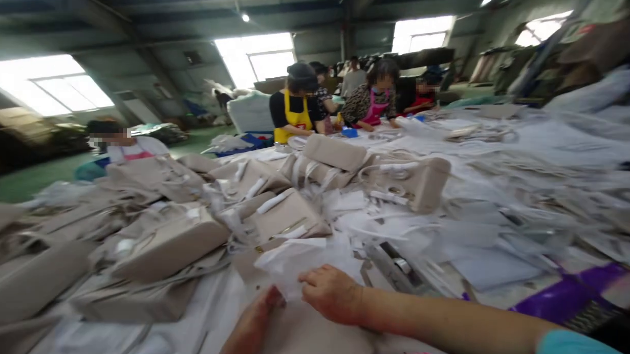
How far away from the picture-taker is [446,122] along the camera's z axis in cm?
145.4

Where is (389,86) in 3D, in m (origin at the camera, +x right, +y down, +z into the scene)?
(0.603, -0.980, 1.282)

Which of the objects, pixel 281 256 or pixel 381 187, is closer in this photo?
pixel 281 256

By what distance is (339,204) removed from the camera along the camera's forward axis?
26.62 inches

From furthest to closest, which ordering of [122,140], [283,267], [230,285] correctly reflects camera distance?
1. [122,140]
2. [230,285]
3. [283,267]

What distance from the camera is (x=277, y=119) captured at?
1.347 metres

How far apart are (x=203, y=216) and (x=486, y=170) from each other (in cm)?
123.7

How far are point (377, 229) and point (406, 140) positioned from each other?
94.3cm

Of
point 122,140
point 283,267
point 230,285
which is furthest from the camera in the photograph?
point 122,140

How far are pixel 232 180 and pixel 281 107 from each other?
0.912 m

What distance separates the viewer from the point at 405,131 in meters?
1.347

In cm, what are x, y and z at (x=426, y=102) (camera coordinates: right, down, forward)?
(138.1, -124.2, 197.0)

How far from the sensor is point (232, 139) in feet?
8.131

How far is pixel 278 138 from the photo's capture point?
5.078 ft

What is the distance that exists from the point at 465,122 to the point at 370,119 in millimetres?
808

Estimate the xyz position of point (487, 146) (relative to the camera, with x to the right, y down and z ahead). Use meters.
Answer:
(1.129, -0.270, 1.040)

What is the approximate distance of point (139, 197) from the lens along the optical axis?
795 millimetres

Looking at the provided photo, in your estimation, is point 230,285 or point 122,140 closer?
point 230,285

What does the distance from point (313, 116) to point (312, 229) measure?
131.4cm

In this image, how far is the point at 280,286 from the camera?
0.341m

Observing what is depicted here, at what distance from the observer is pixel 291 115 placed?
1.322 m

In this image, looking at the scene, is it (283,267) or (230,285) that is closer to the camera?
(283,267)

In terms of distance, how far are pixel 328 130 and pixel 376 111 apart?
1.917 ft
